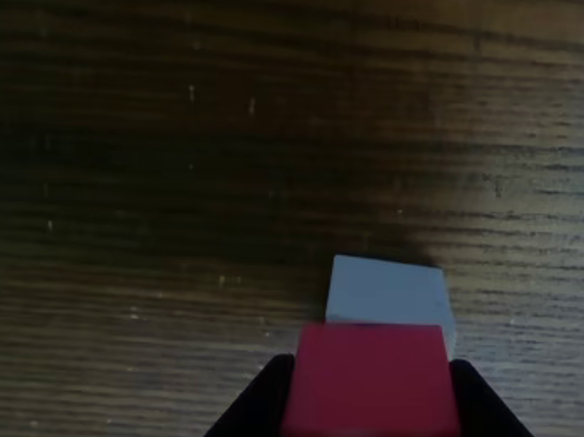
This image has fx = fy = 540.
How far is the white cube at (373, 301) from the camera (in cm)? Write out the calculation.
True size ≈ 2.6 cm
Endpoints: (329, 295), (451, 313)
Size in the image = √((451 - 329)² + (313 - 295)²) = 123 px
Depth = focal length · true size / size in the image = 540 · 2.6 / 123 = 11.4 cm
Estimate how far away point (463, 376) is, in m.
0.08
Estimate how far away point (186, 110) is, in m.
0.12
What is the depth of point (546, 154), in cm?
11.9
